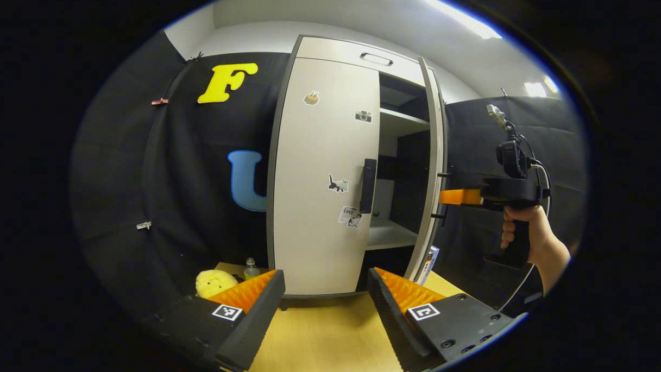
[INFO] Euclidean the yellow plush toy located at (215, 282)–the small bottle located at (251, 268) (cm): 16.4
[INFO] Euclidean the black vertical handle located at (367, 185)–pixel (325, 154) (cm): 13.3
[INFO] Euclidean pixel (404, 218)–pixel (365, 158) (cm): 44.6
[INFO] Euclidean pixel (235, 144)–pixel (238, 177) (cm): 17.3
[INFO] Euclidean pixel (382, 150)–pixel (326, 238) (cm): 54.9
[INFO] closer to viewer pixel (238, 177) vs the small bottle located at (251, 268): small bottle located at (251, 268)
